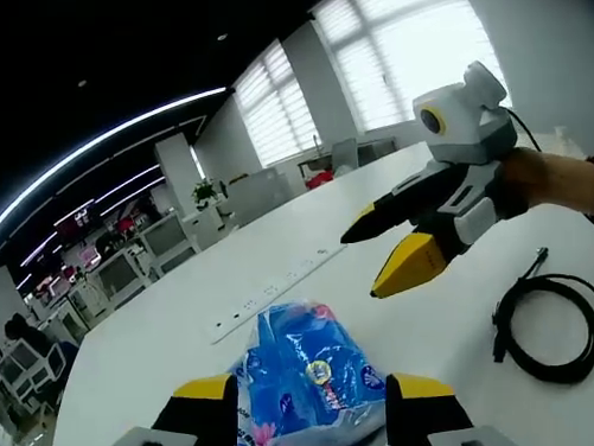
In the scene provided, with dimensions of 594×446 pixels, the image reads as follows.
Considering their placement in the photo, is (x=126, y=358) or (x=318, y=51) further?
(x=318, y=51)

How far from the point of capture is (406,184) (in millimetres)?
230

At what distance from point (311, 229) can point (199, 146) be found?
7221 millimetres

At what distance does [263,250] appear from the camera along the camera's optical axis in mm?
620

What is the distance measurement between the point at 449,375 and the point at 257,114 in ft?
15.546

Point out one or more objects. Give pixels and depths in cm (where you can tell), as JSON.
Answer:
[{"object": "blue packet", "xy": [305, 380], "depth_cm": 14.4}, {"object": "coiled black cable", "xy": [553, 327]}]

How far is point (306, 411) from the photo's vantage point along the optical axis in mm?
115

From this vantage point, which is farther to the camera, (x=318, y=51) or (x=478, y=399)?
(x=318, y=51)

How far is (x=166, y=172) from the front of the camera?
5.337m

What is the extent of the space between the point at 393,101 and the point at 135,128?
14.684 feet

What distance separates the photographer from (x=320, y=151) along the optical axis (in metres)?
3.392

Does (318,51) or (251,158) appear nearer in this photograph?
(318,51)

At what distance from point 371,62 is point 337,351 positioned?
2792mm

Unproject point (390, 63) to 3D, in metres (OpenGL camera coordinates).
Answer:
(0.867, 1.629, -2.007)

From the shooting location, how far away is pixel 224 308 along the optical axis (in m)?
0.413

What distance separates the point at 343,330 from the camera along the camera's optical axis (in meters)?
0.197

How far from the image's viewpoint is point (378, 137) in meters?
2.566

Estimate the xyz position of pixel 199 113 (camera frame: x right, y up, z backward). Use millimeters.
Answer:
(-2257, 2600, -5151)
